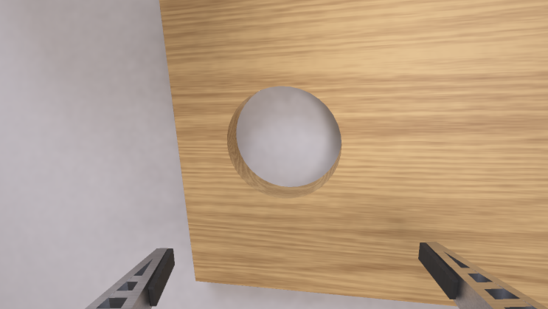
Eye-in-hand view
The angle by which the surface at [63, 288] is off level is 0°.
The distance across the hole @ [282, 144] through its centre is 2.0 in.
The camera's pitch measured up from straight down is 20°.
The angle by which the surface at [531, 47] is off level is 0°.
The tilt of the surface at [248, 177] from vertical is 0°.
